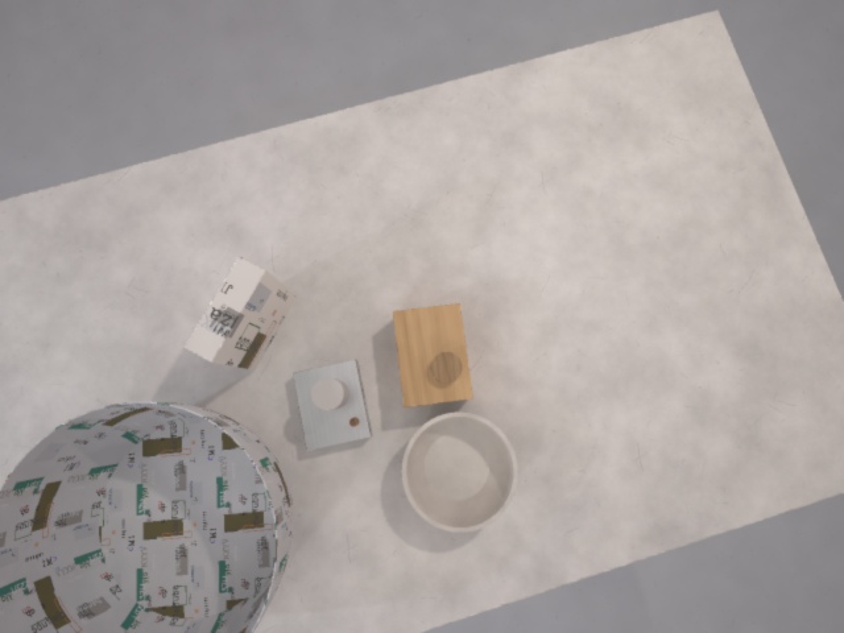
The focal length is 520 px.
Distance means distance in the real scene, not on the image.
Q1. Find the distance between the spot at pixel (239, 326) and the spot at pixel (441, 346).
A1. Around 17 cm

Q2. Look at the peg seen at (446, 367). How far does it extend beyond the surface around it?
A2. Around 1 cm

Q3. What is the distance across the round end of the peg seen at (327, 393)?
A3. Around 3 cm

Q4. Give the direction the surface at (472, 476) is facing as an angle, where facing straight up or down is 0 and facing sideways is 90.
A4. Around 0°

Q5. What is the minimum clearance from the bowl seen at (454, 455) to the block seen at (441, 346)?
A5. Around 1 cm

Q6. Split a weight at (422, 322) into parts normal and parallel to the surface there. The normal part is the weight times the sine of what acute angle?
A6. Around 90°

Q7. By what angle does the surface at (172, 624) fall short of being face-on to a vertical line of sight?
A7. Around 71°

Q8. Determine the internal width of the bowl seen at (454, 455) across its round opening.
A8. Around 9 cm

